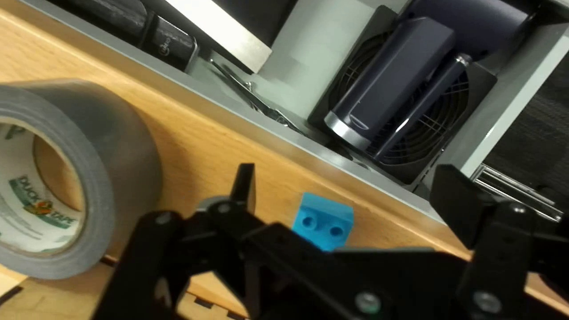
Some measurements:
Comparing the spot at pixel column 306, row 288 and the blue block located at column 323, row 223, the more distant object is the blue block located at column 323, row 223.
Checking the spot at pixel column 73, row 80 against the spot at pixel column 488, row 78, the one with less depth is the spot at pixel column 73, row 80.
Along the camera's viewing axis, the spot at pixel column 333, row 282 is 0.07 meters out.
